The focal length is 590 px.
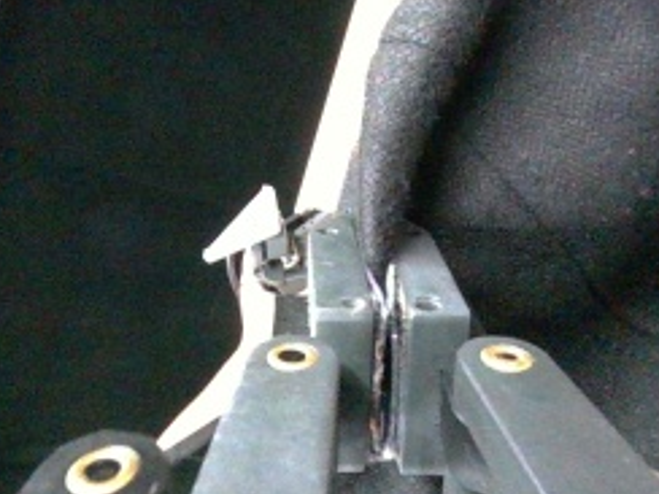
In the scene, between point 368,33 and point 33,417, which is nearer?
point 368,33

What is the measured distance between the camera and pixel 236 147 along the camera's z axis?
1.436 m

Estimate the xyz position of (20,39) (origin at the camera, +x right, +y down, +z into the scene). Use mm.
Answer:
(-630, -424, 1158)

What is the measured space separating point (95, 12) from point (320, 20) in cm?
52.6

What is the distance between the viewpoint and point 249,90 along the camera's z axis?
4.619ft

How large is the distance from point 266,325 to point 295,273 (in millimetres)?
66

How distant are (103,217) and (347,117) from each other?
80.8 cm

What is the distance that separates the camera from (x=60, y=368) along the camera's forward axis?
1406 mm

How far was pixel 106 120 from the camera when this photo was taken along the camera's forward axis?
50.42 inches

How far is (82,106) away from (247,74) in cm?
38.5

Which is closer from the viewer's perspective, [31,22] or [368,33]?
[368,33]

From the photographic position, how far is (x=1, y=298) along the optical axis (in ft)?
4.243

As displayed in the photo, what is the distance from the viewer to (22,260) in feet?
4.226

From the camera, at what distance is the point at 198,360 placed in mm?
1565

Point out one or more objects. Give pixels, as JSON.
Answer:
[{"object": "black cloth", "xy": [617, 147]}]

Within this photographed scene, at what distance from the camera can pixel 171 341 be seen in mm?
1514

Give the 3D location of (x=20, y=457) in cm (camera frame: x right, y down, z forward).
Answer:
(-75.8, 51.6, 142.7)

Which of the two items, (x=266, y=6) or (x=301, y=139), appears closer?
(x=266, y=6)
